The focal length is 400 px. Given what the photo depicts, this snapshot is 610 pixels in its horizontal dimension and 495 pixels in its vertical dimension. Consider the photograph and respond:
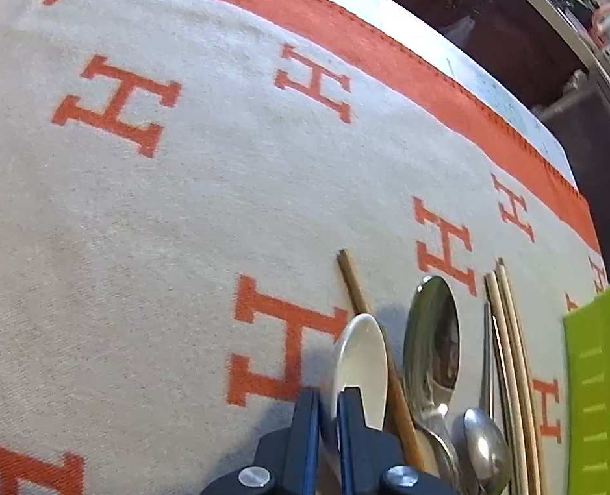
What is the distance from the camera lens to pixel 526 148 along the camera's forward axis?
345 millimetres

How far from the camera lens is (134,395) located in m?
0.105

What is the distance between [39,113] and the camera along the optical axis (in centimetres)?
12.3

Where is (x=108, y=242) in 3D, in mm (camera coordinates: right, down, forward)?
(-64, -3, 120)

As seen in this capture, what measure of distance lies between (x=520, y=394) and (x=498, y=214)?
125 millimetres

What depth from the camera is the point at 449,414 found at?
0.526 ft

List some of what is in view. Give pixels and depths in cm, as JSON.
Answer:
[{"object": "white ceramic spoon", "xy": [364, 359], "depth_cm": 12.9}]

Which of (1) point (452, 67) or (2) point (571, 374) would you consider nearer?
(2) point (571, 374)

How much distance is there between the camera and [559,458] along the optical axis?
0.191 metres

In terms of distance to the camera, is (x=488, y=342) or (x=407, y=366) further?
(x=488, y=342)

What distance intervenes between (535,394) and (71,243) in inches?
9.75

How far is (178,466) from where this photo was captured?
102 millimetres

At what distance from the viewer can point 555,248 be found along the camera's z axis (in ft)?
0.953

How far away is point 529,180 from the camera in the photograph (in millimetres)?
315

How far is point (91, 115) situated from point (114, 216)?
46 millimetres

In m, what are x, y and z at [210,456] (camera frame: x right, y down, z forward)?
(-0.030, 0.063, 0.108)

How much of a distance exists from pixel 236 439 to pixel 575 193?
1.477 ft

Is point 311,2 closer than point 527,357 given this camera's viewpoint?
No
